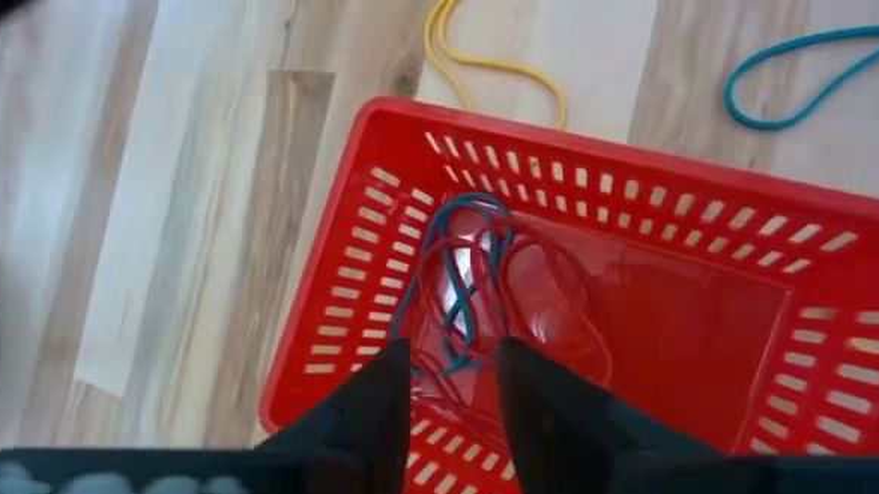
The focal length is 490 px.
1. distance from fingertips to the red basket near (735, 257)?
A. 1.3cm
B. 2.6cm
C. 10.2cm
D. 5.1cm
C
